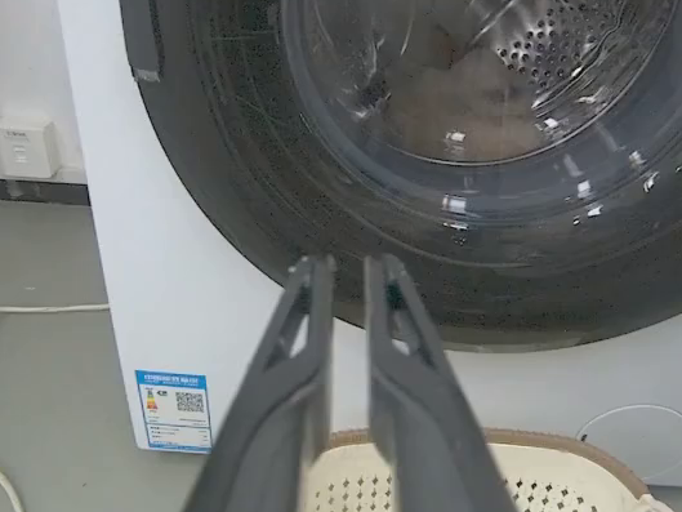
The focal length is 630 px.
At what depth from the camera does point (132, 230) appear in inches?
20.68

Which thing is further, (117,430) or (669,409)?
(117,430)

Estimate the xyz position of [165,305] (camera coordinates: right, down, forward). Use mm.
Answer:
(-156, 44, 567)

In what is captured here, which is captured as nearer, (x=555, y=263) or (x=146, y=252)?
(x=555, y=263)

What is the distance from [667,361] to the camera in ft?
1.839

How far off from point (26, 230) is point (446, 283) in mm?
892

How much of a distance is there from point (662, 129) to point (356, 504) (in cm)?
40.4

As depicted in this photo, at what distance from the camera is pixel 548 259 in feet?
1.537

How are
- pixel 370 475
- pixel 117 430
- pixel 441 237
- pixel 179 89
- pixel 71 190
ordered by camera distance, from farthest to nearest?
pixel 71 190 → pixel 117 430 → pixel 370 475 → pixel 441 237 → pixel 179 89

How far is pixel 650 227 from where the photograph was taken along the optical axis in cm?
44.5

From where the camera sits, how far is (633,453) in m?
0.627

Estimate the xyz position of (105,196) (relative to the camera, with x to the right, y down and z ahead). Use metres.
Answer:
(-0.189, -0.048, 0.509)

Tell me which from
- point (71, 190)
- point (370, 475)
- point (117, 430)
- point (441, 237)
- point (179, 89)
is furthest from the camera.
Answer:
point (71, 190)

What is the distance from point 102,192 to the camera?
0.506 m

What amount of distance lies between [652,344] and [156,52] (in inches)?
18.46

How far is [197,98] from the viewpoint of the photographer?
42.8 centimetres

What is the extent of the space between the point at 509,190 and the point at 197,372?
0.334 meters

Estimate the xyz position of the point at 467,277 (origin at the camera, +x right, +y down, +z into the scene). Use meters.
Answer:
(0.096, 0.017, 0.481)

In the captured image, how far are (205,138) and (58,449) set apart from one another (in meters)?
0.458

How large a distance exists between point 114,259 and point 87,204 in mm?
697

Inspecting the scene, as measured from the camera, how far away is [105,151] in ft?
1.595

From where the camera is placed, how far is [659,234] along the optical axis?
0.444m

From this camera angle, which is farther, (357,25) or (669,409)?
(669,409)
